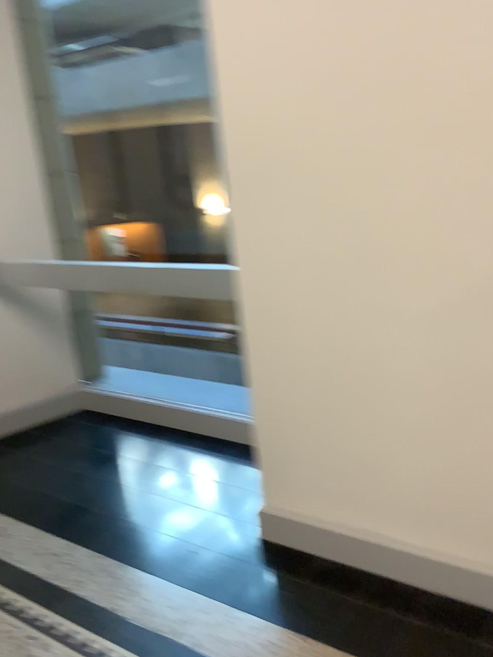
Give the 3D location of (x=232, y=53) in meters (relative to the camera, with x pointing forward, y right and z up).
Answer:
(2.04, -0.04, 0.83)

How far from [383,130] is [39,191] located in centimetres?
238

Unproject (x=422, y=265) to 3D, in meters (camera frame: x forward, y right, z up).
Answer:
(1.88, 0.49, 0.17)

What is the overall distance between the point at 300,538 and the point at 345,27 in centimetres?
165

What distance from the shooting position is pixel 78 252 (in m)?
4.03

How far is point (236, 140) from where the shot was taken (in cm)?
212

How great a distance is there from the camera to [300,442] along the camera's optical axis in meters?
2.32

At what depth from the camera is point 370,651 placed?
6.29 ft

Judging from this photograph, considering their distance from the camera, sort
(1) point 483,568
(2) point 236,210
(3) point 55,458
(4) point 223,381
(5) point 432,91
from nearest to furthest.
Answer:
(5) point 432,91, (1) point 483,568, (2) point 236,210, (3) point 55,458, (4) point 223,381

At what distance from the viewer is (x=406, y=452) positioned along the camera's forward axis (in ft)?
6.81

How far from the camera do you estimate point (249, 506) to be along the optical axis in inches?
107

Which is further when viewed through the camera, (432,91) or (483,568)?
(483,568)

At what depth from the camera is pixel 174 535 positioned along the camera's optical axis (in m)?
2.59

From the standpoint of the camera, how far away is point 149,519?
107 inches

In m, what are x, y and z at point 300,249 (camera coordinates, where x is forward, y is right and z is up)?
(2.10, 0.17, 0.24)

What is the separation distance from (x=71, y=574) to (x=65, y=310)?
1767mm

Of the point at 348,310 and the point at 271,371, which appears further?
the point at 271,371

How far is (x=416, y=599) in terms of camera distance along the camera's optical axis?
2.08 meters

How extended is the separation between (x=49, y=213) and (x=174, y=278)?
1329 millimetres

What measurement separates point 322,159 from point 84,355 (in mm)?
2414

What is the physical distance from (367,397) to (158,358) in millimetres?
2243

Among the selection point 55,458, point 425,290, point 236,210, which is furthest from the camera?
point 55,458

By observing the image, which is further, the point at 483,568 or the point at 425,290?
the point at 483,568
